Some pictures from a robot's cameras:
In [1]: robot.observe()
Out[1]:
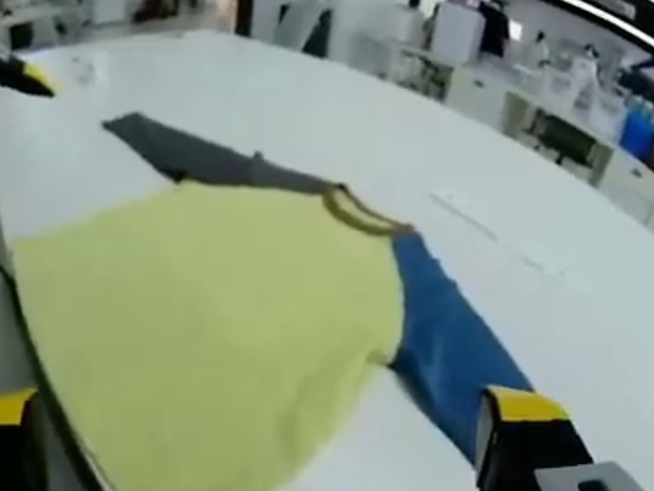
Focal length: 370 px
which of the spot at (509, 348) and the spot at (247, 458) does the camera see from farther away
the spot at (509, 348)
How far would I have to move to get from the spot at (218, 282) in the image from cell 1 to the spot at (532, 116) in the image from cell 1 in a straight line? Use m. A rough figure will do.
3.37 m
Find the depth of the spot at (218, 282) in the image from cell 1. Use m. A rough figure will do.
0.36 m
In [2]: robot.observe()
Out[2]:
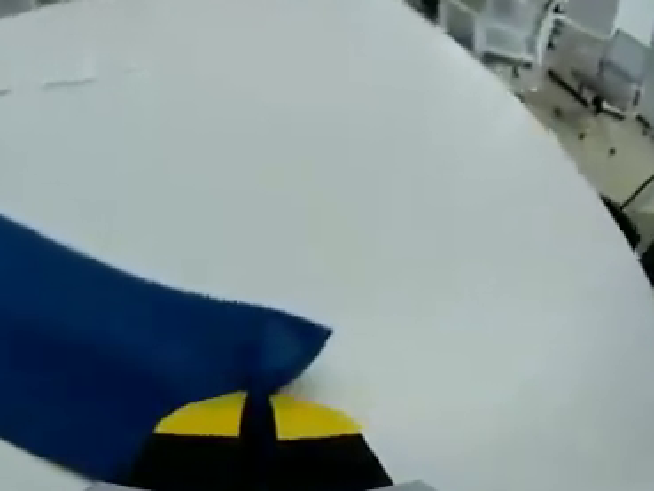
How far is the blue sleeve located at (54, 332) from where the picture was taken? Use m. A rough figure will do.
0.13 m
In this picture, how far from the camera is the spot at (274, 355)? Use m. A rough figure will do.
0.14 m
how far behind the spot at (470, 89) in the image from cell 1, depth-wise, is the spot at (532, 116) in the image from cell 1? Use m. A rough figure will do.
0.65 m
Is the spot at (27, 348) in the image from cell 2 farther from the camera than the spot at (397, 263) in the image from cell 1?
no
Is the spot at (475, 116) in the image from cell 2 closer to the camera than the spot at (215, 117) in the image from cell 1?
yes
